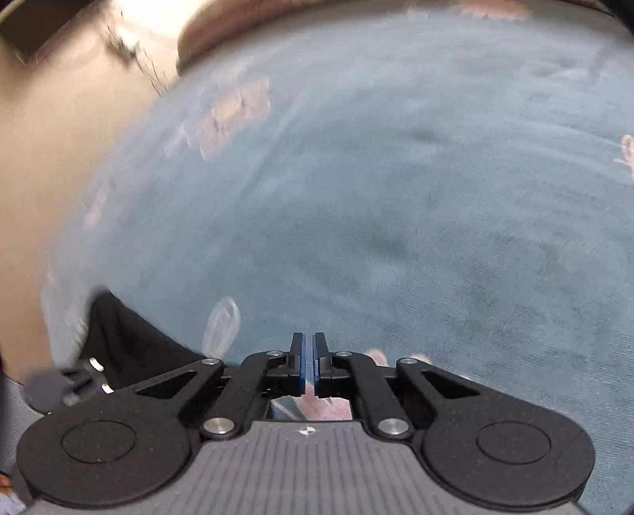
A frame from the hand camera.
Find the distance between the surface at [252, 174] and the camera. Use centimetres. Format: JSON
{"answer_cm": 30.1}
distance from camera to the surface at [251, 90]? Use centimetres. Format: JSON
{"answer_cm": 41.3}
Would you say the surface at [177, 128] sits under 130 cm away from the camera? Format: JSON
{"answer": true}
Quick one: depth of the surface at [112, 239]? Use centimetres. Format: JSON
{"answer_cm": 43.9}
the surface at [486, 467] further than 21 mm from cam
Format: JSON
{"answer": true}
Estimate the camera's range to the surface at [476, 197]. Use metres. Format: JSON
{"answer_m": 0.174}
